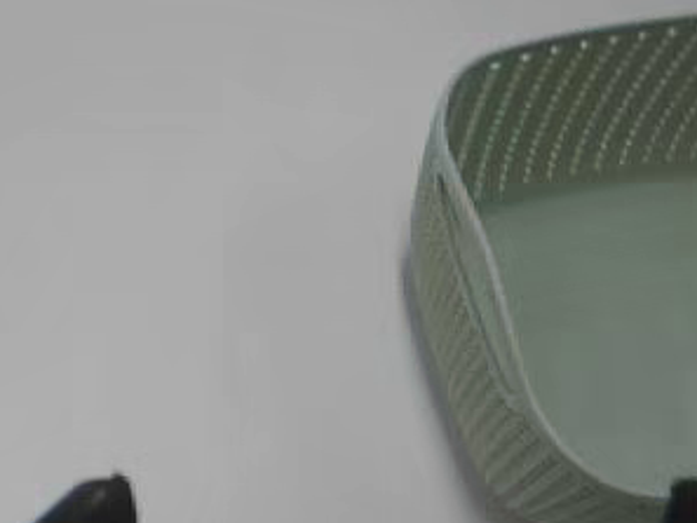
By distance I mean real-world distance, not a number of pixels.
Q1. how far is it point (76,299) to point (486,371)
Round it.
A1. Between point (76,299) and point (486,371), the distance is 15 cm.

Q2. What distance separates point (583,449) from the camera? Round it.
A2. The camera is separated from point (583,449) by 38 cm.

Q3. Can you measure point (555,402) to point (583,449)? Round it.
A3. The real-world distance between point (555,402) and point (583,449) is approximately 2 cm.

Q4. What's the camera depth reading for point (555,402)? Round it.
A4. From the lens, point (555,402) is about 39 cm away.

Q5. Tell me the distance from the viewpoint to point (486,371). Round it.
A5. In camera coordinates, point (486,371) has a depth of 31 cm.

